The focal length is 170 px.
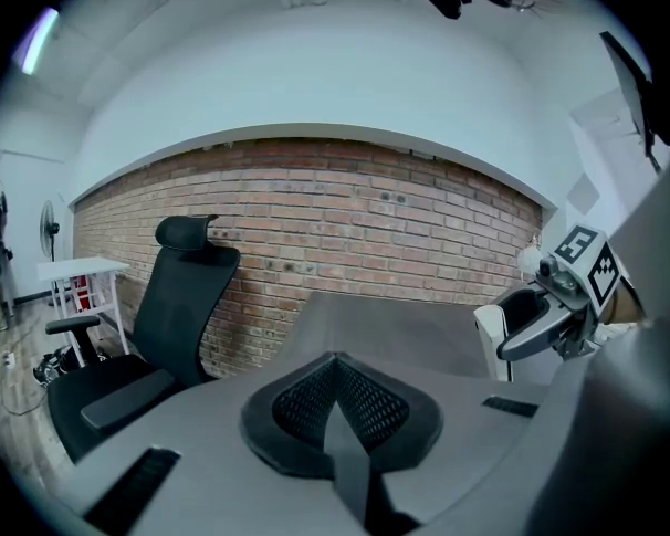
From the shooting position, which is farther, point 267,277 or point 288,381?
point 267,277

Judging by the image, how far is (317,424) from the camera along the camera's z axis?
7.5 cm

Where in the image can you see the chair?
[167, 319]

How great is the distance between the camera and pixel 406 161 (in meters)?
0.647

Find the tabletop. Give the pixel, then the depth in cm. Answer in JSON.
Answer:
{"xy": [393, 326], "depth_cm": 43.9}

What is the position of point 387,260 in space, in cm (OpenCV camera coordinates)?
(22.6, -3.4, 70.2)

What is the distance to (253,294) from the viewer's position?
737 millimetres

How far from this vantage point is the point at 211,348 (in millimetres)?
791

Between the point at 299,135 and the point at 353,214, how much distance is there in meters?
0.416

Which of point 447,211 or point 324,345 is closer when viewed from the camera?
point 324,345

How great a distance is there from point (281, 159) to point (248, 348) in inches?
37.38

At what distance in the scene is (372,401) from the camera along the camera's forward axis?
70 millimetres

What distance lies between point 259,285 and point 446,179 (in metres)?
1.002

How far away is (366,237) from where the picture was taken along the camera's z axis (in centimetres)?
69.3

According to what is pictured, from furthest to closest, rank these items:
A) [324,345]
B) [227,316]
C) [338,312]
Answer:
1. [227,316]
2. [338,312]
3. [324,345]

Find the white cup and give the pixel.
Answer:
(493, 333)

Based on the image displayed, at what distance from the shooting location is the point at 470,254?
2.251ft

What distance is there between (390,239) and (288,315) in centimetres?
57.4

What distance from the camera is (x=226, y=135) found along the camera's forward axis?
555mm

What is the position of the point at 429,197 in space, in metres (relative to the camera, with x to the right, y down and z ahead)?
(0.422, -0.319, 0.663)
